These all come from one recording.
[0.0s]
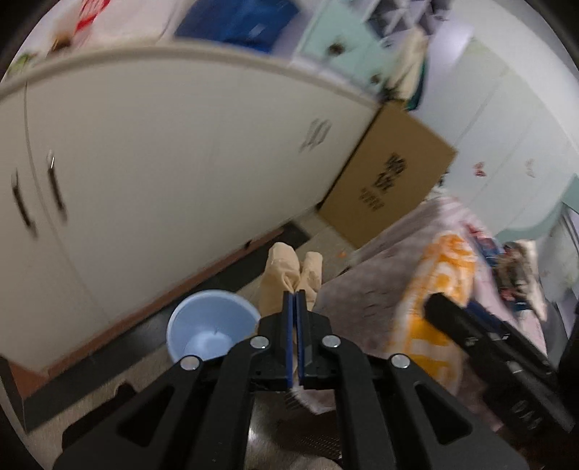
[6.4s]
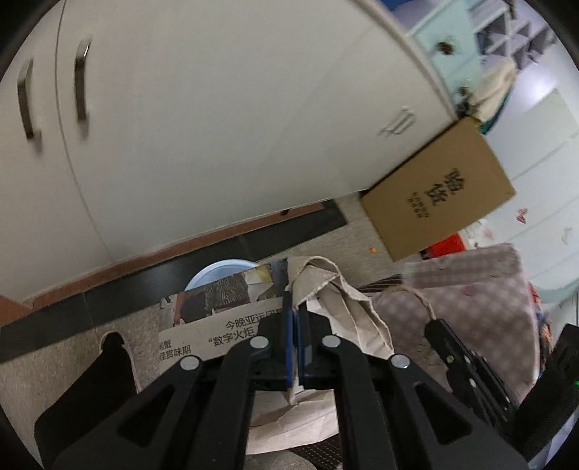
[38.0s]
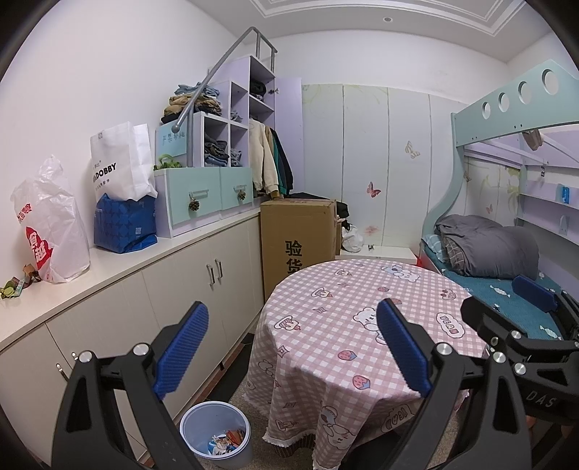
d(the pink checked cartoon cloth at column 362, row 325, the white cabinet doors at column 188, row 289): 68.6 cm
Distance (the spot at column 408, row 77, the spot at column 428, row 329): 207.8 cm
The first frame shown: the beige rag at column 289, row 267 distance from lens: 14.3 cm
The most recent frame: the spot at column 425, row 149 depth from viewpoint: 153.4 cm
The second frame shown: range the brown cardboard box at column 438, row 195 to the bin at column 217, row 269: 104.3 cm
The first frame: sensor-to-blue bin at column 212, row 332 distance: 67.7 cm
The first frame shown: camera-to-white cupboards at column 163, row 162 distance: 34.3 cm
